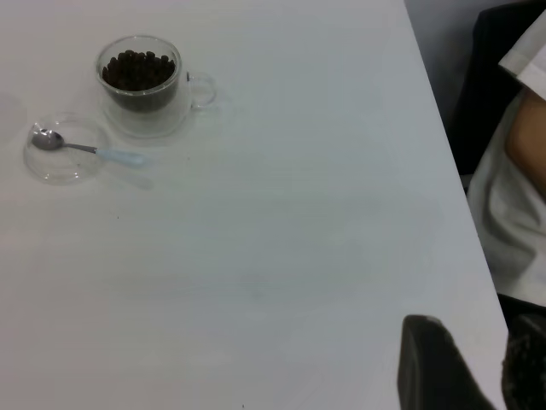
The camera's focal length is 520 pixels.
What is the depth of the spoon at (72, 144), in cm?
55.6
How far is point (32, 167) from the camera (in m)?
0.552
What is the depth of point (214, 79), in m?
0.636
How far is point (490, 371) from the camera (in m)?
0.469
